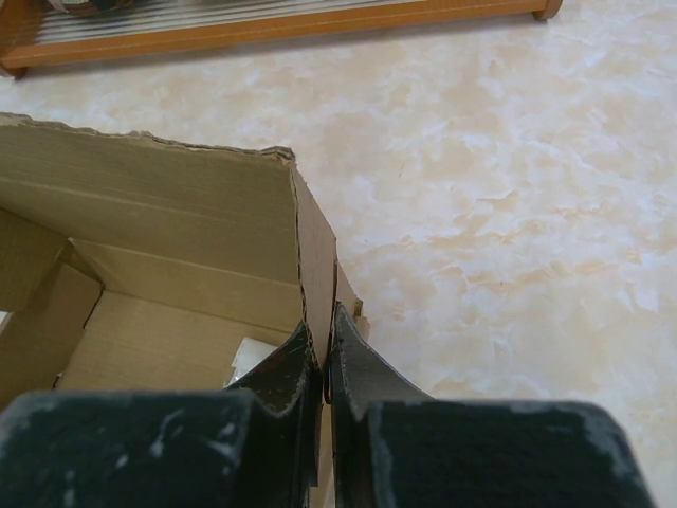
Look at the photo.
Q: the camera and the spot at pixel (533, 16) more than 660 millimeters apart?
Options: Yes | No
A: No
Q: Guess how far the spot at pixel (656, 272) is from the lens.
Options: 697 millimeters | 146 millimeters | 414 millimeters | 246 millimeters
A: 246 millimeters
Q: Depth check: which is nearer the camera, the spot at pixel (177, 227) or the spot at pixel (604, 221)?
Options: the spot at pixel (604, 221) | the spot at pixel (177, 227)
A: the spot at pixel (177, 227)
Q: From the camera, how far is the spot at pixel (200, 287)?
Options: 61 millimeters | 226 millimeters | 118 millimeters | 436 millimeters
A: 226 millimeters
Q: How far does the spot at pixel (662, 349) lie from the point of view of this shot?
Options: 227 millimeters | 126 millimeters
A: 227 millimeters
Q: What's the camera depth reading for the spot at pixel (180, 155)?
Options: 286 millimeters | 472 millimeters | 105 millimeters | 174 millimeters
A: 105 millimeters
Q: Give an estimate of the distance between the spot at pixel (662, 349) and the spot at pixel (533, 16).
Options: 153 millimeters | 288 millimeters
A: 288 millimeters
